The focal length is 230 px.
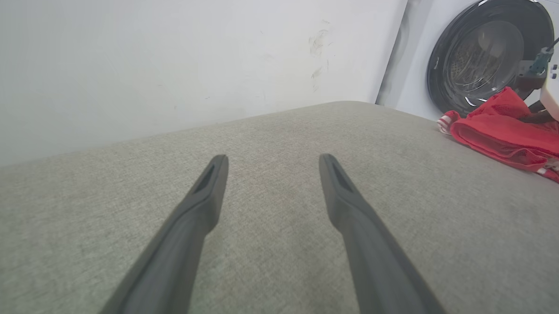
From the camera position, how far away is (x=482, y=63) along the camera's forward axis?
0.759m

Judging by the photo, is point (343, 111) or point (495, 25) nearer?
point (343, 111)

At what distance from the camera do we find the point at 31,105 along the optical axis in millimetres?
315

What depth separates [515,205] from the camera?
0.707ft

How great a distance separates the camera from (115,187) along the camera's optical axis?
169mm

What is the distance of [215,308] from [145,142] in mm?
195

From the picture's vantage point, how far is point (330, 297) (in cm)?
11.6

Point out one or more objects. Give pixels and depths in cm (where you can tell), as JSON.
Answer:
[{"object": "white wall", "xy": [123, 53], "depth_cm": 36.6}, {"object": "garment", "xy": [504, 133]}, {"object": "washing machine", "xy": [485, 53], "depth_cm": 74.3}]

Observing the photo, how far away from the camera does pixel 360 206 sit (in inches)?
2.90

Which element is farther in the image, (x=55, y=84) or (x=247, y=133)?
(x=55, y=84)

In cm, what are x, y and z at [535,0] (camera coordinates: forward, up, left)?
(61.1, 47.6, -78.4)

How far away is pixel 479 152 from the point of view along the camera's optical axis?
1.093 feet

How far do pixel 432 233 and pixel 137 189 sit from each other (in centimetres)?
21.6

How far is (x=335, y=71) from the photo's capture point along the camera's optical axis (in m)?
0.787

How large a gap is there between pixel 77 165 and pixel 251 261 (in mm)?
174

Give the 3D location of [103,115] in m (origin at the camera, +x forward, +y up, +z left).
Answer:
(0.383, 0.071, 0.297)

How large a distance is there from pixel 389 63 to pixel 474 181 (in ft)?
2.884
